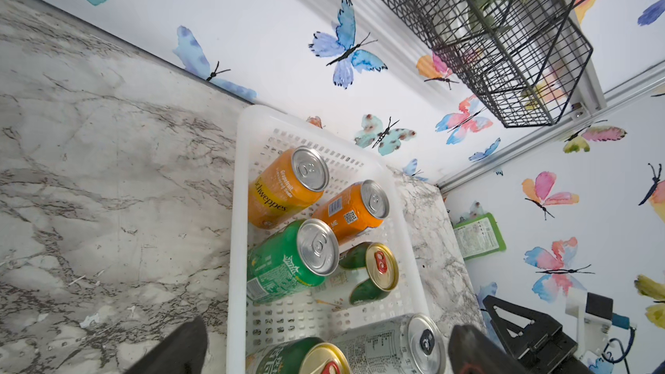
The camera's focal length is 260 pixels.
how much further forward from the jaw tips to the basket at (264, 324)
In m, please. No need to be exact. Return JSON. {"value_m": 0.14}
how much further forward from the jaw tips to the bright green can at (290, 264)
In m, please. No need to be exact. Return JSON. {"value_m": 0.12}
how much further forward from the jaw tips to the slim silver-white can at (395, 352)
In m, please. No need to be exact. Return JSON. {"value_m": 0.09}
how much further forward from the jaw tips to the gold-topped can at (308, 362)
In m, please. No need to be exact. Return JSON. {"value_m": 0.06}
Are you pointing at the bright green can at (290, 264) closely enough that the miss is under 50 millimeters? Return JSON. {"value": false}
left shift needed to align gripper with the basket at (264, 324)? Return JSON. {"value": true}
